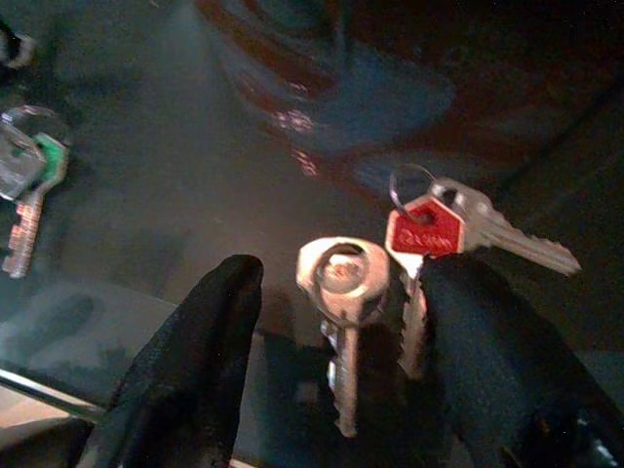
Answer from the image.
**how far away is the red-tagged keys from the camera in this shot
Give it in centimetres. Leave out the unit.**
10.8

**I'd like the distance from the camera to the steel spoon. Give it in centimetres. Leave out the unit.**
Not in view.

